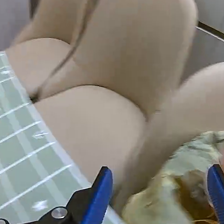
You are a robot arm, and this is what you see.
(1) Of the bin at (161, 222) and the green gridded mat at (28, 148), is the latter farther from the camera? True or false?
Solution: True.
(2) Measure the bin at (161, 222) to the surface at (215, 113), straight line. In m, please. Roughly is fine. Digits only.
Solution: 0.17
(3) From the camera, how far is the surface at (172, 9), in m? Roughly is fine. Digits only.
Solution: 0.59
(4) Compare the surface at (92, 208) with the surface at (55, 109): which one is closer to the camera?
Solution: surface at (92, 208)
